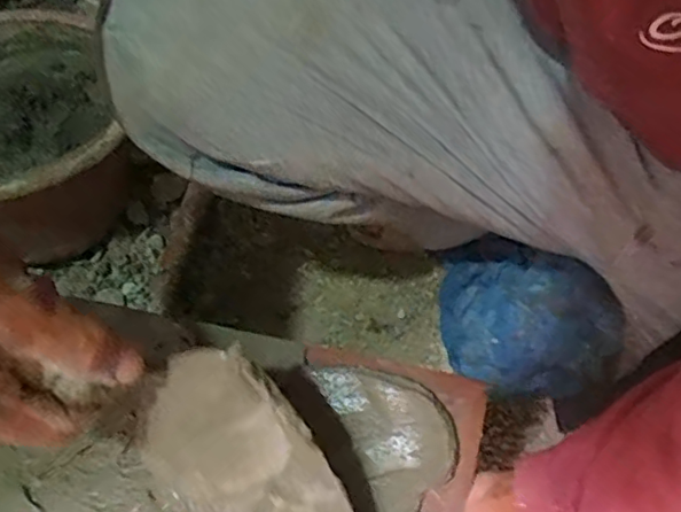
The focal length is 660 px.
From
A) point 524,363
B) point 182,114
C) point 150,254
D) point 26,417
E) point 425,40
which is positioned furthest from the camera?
point 150,254

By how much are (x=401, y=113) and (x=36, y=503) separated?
303 millimetres

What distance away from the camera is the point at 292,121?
1.160ft

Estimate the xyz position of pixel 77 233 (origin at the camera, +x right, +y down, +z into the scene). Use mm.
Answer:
(-273, -23, 681)

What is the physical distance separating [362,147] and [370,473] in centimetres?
18.0

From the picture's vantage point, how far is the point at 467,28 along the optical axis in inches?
15.15

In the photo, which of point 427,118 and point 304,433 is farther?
point 427,118

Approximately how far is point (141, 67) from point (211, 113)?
0.04 m

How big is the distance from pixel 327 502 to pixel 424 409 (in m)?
0.08

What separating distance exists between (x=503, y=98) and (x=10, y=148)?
0.49 meters

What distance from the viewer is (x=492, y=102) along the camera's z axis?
388 mm

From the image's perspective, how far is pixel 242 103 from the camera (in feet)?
1.12

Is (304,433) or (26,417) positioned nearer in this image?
(26,417)

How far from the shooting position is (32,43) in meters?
0.65

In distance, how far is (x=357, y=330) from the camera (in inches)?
25.24

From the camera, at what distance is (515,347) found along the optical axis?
1.835ft

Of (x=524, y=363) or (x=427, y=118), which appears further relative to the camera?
(x=524, y=363)

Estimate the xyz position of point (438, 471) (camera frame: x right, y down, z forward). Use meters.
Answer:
(0.050, 0.111, 0.338)

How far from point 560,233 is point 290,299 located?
1.026 feet

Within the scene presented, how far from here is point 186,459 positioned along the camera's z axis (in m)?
0.32

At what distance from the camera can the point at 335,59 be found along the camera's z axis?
1.155 ft

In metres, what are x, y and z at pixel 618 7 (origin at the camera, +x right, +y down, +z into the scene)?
(0.108, -0.096, 0.254)

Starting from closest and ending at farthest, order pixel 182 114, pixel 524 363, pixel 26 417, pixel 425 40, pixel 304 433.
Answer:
pixel 26 417 < pixel 304 433 < pixel 182 114 < pixel 425 40 < pixel 524 363
